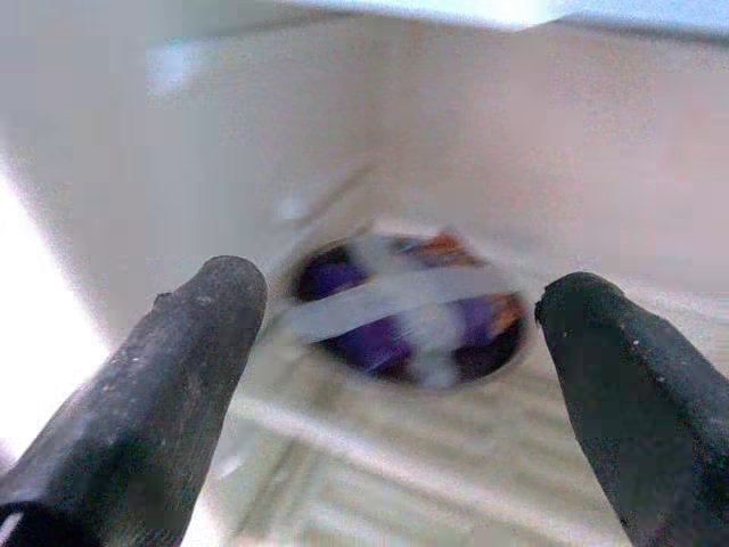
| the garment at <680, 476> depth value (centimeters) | Not in frame. |
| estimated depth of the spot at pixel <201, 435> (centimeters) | 7 |
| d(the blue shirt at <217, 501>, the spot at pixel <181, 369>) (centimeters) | Not in this picture. |
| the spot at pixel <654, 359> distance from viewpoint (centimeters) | 7 |
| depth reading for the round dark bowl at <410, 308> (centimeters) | 28 |
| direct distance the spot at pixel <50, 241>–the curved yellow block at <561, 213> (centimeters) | Not in the image. |
